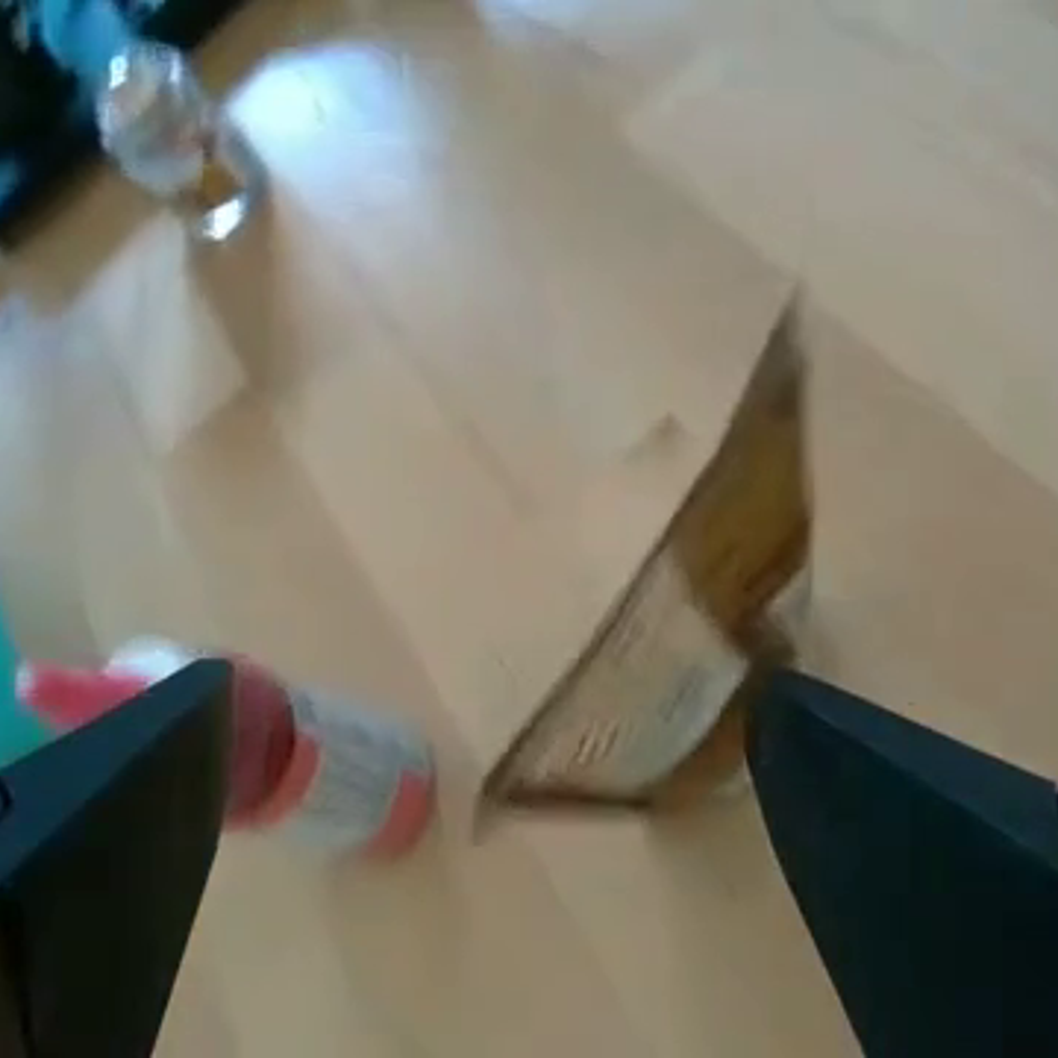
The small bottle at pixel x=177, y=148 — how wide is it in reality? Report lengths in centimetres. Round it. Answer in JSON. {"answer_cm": 4}
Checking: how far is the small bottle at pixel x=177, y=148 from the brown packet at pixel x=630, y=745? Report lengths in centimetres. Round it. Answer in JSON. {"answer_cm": 28}
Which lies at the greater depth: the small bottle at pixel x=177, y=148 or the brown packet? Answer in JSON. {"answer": "small bottle"}
